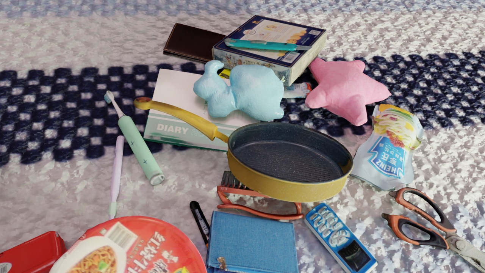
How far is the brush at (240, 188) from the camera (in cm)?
56.3
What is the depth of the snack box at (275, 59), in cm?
74.0
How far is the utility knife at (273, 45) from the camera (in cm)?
68.7
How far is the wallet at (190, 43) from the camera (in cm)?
78.1
